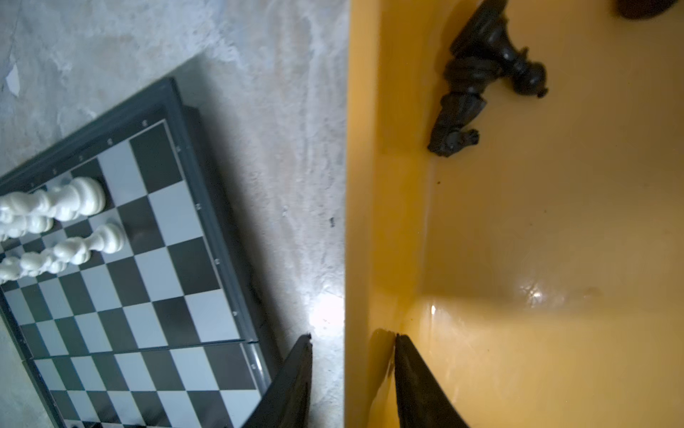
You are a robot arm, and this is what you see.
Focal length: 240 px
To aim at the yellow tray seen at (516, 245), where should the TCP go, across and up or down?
69 mm to the right and 30 mm up
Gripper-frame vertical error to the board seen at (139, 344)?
51 mm down
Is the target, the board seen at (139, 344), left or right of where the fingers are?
Left
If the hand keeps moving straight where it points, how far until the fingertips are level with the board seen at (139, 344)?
40 mm
